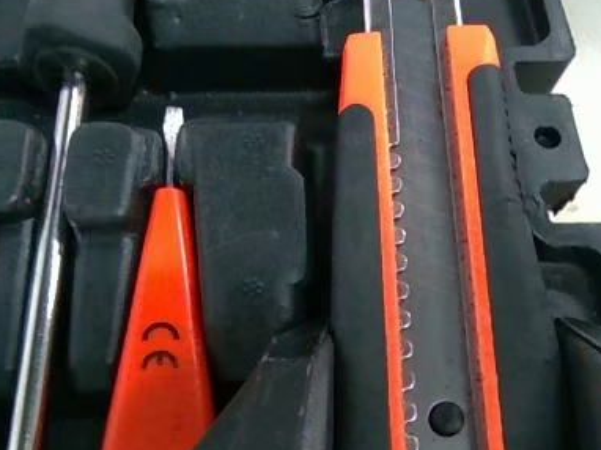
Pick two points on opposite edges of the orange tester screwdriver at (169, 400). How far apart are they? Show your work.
True span ≈ 1.4 cm
Opposite edges: (114, 390), (213, 409)
Span in pixels = √((213 − 114)² + (409 − 390)²) = 101 px
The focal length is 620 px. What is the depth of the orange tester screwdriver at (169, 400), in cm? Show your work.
Depth = focal length × true span ÷ span in pixels = 620 × 1.4 ÷ 101 = 8.6 cm
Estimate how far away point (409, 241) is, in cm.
9.4
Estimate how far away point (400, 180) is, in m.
0.10
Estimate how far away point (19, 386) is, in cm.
8.9
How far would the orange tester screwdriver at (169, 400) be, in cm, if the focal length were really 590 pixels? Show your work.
Depth = focal length × true span ÷ span in pixels = 590 × 1.4 ÷ 101 = 8.2 cm
